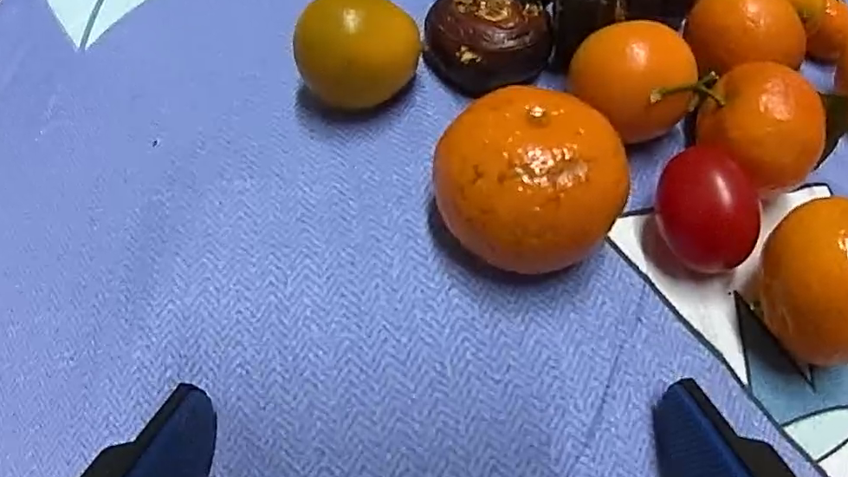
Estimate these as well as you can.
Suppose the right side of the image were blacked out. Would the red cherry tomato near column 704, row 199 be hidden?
yes
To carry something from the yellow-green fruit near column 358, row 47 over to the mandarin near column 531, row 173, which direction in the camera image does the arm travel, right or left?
right
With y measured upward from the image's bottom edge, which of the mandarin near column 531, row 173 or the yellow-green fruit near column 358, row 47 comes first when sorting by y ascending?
the mandarin
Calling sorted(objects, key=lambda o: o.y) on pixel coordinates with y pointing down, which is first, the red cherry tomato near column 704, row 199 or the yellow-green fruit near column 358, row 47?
the yellow-green fruit
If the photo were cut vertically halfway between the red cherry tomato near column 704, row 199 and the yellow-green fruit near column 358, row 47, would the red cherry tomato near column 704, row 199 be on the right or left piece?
right
